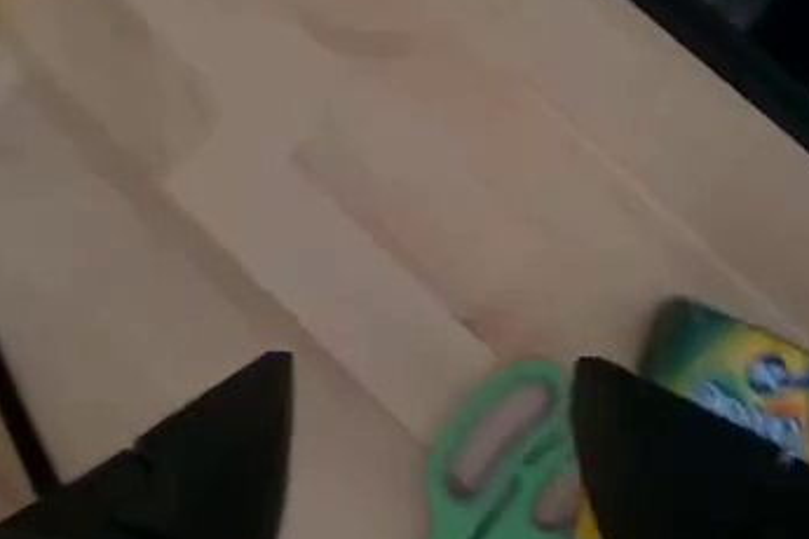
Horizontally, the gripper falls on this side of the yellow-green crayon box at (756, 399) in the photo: left
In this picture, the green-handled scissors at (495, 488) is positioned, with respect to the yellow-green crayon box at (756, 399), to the left.
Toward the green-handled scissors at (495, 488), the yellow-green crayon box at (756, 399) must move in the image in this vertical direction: down.
